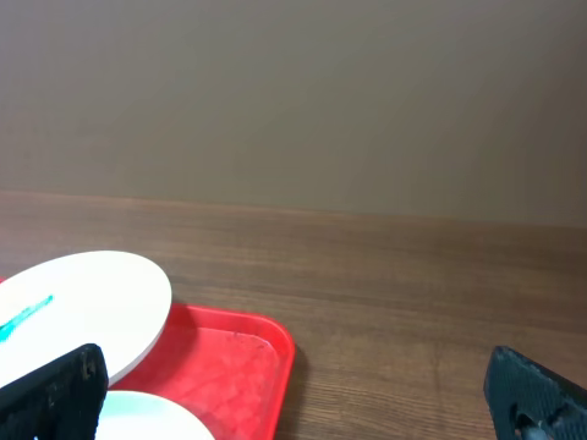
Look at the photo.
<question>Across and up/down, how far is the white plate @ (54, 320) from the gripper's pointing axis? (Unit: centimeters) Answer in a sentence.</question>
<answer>To line the gripper up with the white plate @ (54, 320) in its own frame, it should move 23 centimeters left and 17 centimeters down.</answer>
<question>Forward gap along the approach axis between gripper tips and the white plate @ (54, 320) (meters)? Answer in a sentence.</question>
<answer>For the fingertips to be even with the white plate @ (54, 320), the arm must advance 0.22 meters.</answer>
